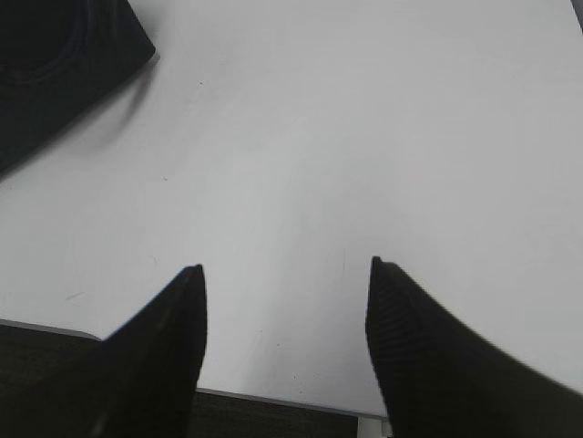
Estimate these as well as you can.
Compute the depth of the surface at (555, 238) in camera coordinates. Give it in cm. Reply in plain English.
Answer:
37.3 cm.
For this image, determine the depth of the surface at (47, 160). Give it in cm. Reply in plain English.
Answer:
Approximately 41.4 cm.
For the surface at (83, 131) and the surface at (176, 244), whose distance to the camera is larger? Reply in plain English.
Answer:
It's the surface at (83, 131).
I'd like the distance from the camera to the surface at (66, 328). Give it in cm. Reply in plain English.
Answer:
32.7 cm from the camera.
what is distance of the surface at (250, 314) to the camera
Give it in cm. Reply in plain English.
Answer:
It's roughly 33.4 cm from the lens.
